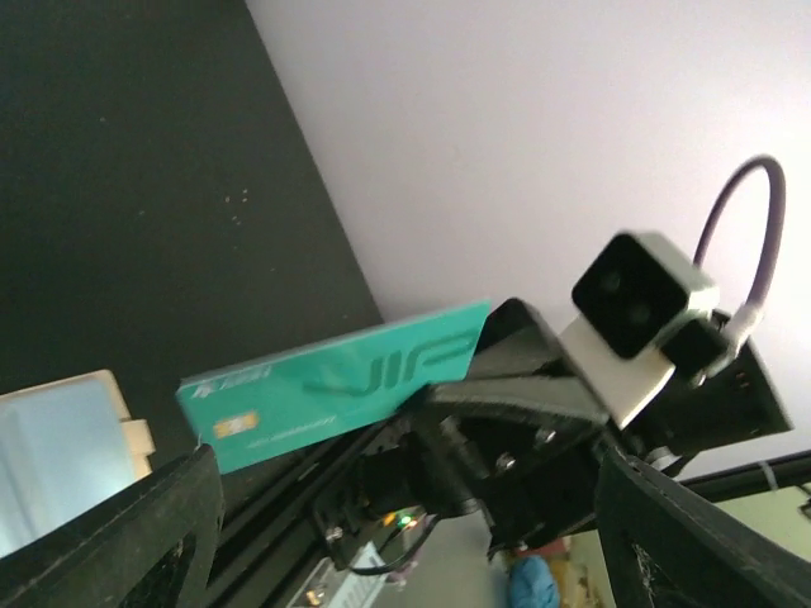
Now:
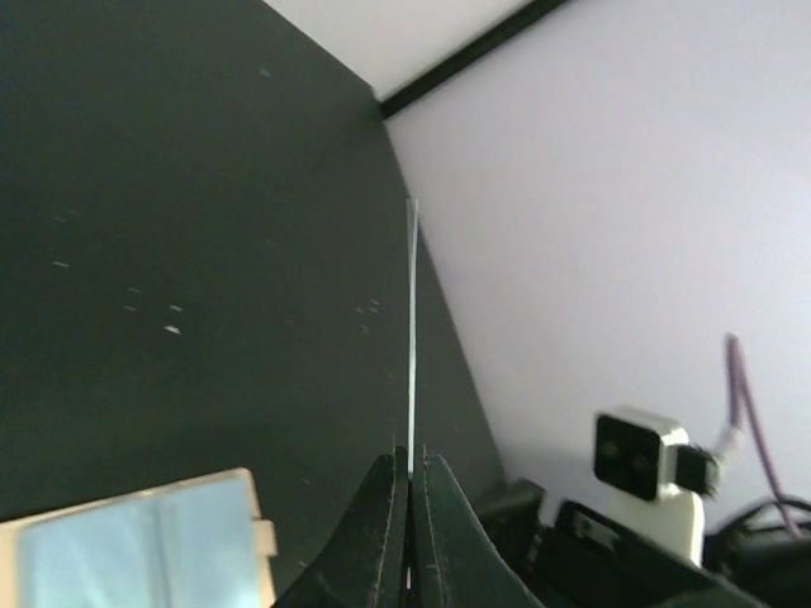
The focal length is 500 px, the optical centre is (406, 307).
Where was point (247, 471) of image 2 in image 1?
[108, 373]
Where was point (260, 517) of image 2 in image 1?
[130, 417]
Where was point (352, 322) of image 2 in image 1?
[220, 211]
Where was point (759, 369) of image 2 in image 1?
hidden
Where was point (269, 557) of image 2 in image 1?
[146, 455]
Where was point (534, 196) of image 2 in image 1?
[411, 73]
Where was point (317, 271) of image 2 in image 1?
[170, 155]
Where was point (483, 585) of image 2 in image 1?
on the gripper
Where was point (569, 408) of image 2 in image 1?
[456, 289]
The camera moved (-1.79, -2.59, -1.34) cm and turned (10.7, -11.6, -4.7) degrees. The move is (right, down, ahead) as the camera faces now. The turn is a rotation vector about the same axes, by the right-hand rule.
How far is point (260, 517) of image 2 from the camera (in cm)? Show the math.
In image 1: (130, 417)
Lens distortion: small
Without the rotation = (130, 417) rotated by (-10.7, 11.6, 4.7) degrees = (228, 487)
Disparity in x = 228 − 260 = -32 px
Pixels from centre = 228 − 406 = -178 px
Depth = (focal length × move right − pixels from centre × move ahead) / disparity = (500 × (-1.79) − (-178) × (-1.34)) / (-32) = (-895 − 238.52) / (-32) = -1133.52 / (-32) = 35.4 cm
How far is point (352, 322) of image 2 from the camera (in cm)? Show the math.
In image 1: (220, 211)
Lens distortion: small
Without the rotation = (220, 211) rotated by (-10.7, 11.6, 4.7) degrees = (335, 298)
Disparity in y = 298 − 322 = -24 px
Pixels from centre = 298 − 307 = -9 px
Depth = (focal length × move down − pixels from centre × move ahead) / disparity = (500 × (-2.59) − (-9) × (-1.34)) / (-24) = (-1295 − 12.06) / (-24) = -1307.06 / (-24) = 54.5 cm
